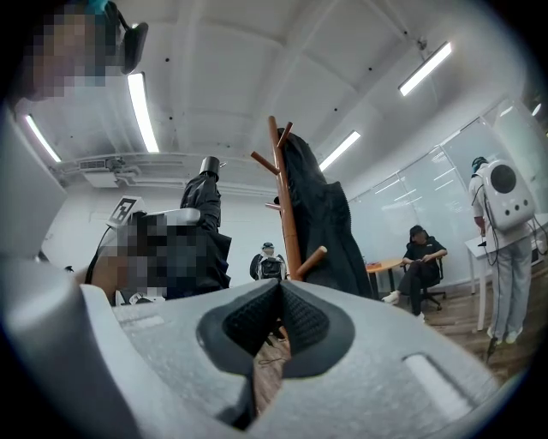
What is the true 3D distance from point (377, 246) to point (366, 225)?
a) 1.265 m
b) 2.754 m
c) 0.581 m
c
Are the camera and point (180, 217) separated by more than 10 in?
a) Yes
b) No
b
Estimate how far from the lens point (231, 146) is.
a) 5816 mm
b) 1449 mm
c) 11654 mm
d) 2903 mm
d
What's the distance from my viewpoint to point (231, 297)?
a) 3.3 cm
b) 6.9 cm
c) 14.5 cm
b
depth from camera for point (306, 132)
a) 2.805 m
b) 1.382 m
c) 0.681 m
a
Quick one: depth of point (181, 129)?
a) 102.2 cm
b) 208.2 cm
b
